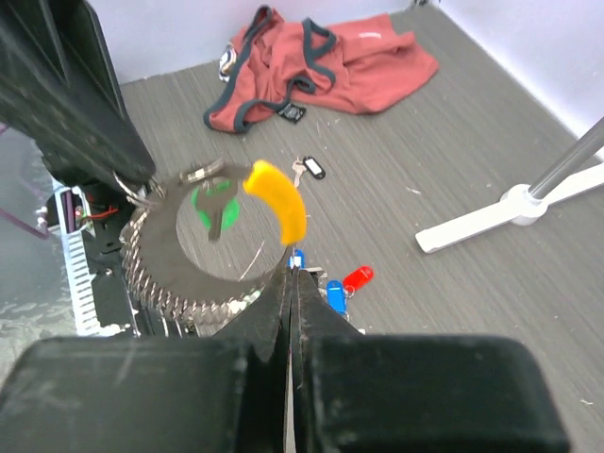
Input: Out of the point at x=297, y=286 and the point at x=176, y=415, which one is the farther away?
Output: point at x=297, y=286
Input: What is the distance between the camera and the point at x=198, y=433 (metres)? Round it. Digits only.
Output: 0.03
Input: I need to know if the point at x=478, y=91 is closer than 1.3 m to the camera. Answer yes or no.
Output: Yes
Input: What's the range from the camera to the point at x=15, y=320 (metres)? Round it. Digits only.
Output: 0.47
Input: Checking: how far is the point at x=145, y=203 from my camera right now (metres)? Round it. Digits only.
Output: 0.15
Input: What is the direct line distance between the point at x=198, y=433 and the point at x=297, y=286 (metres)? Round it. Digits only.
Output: 0.09
